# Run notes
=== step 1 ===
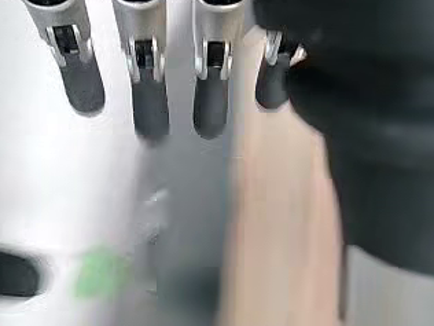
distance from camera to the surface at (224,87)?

174 millimetres.

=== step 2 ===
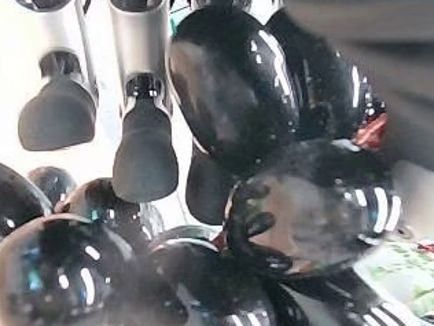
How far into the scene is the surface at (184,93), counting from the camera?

93 millimetres.

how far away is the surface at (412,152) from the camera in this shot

76 millimetres.

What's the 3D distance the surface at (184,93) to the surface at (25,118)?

59 millimetres.

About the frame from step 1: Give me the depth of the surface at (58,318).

538 millimetres.

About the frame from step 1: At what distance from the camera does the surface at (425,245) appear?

62 millimetres.

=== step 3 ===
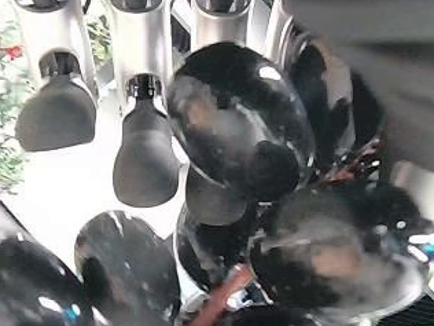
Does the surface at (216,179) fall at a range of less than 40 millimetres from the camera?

No.

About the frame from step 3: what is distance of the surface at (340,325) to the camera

84 millimetres.

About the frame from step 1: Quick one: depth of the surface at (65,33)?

144 millimetres.

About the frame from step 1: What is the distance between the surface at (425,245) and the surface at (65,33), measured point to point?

125 millimetres.

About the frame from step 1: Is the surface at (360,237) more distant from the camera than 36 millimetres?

Yes.

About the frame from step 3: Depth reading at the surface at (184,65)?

82 millimetres.

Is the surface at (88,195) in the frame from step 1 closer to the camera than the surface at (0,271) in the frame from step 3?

No.

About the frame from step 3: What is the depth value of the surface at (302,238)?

75 millimetres.

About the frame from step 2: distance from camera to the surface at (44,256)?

71 millimetres.

